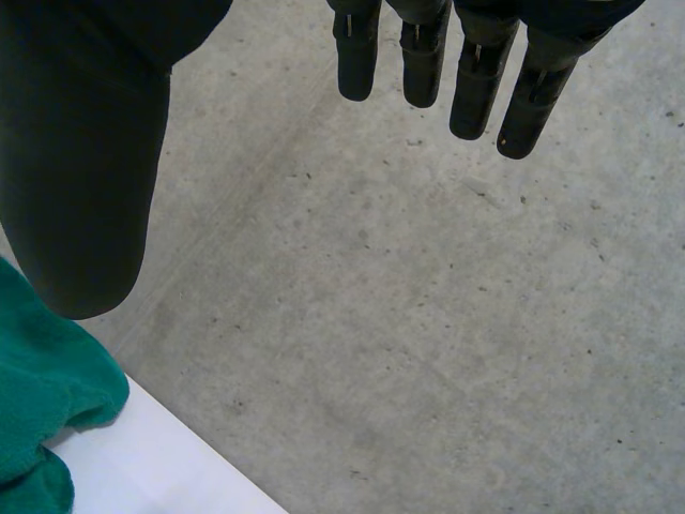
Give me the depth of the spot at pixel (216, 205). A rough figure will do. About 0.68 m.
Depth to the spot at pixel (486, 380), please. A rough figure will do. 0.63 m, roughly.
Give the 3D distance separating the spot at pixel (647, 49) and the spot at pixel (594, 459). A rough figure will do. Just about 0.64 m.
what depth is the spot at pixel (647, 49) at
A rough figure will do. Maybe 0.67 m.
